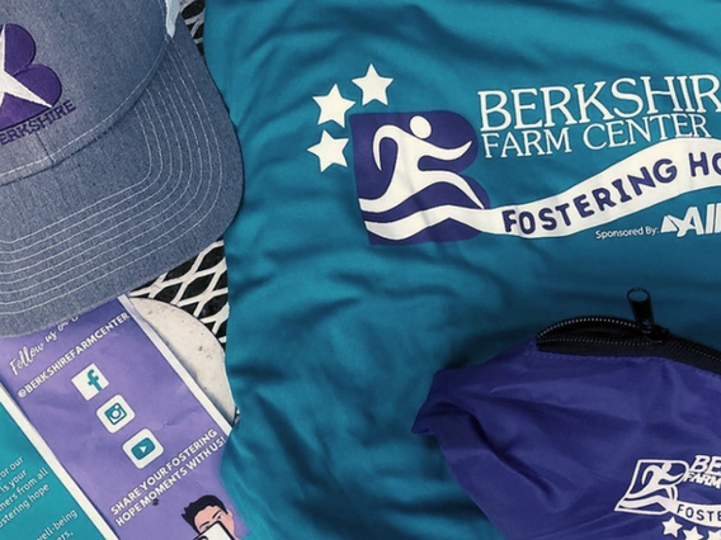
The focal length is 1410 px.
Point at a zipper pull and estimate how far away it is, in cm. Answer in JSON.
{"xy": [645, 315], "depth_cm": 68.4}
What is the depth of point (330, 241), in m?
0.785
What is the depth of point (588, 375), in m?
0.689
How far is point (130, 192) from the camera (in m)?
0.760
